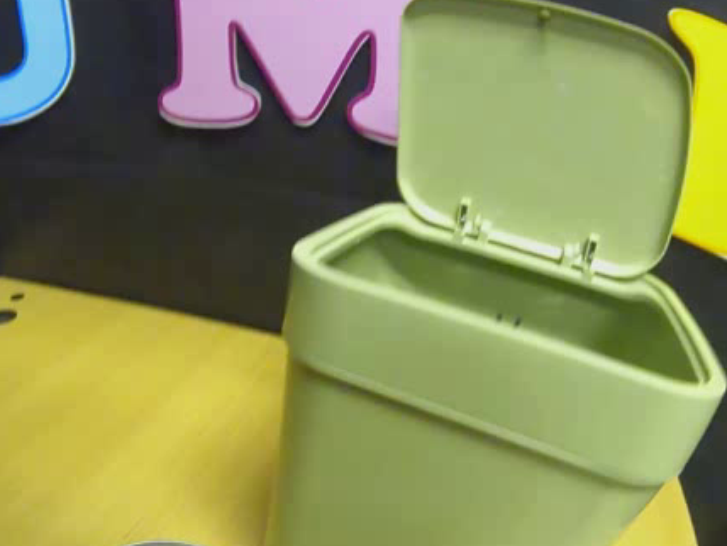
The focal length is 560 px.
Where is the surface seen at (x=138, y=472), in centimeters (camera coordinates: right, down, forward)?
(-19.3, 19.8, 41.6)

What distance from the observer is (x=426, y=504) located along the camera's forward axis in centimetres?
22.1

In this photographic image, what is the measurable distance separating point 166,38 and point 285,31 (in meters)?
0.133

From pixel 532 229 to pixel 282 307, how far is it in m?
0.401

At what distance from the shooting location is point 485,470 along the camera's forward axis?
20.3 cm

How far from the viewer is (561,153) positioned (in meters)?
0.345

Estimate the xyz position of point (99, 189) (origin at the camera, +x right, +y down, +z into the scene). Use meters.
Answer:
(-0.324, -0.135, 0.636)

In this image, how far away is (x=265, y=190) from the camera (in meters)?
0.602

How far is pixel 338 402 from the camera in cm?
22.8

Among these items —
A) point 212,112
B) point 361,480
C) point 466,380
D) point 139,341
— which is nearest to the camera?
point 466,380

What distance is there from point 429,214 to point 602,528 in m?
0.264

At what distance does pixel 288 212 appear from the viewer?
611 mm

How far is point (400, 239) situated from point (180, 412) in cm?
31.6

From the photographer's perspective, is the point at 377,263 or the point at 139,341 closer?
the point at 377,263

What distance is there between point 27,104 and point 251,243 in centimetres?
34.6

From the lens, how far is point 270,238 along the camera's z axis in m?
0.633

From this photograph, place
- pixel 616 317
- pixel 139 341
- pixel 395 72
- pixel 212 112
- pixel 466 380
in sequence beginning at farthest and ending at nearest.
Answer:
pixel 139 341 > pixel 212 112 > pixel 395 72 > pixel 616 317 > pixel 466 380

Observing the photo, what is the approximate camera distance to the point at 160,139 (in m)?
0.590

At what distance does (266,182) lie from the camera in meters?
0.597

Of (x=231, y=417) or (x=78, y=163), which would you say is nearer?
(x=231, y=417)

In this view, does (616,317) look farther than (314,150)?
No

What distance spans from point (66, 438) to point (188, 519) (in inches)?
6.56

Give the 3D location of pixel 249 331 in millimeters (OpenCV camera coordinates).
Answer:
(-154, 90, 722)
